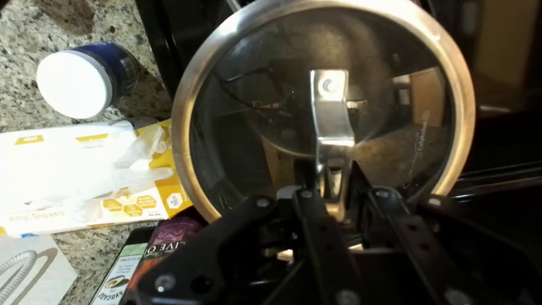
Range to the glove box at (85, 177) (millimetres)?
Its depth is about 372 millimetres.

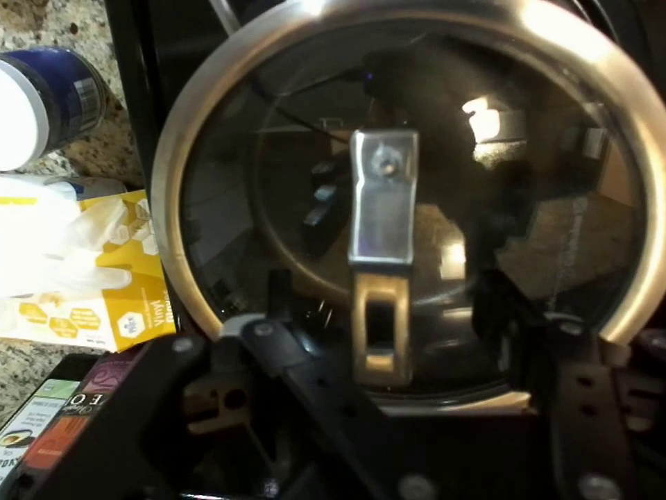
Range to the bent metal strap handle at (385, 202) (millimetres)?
Its depth is about 146 millimetres.

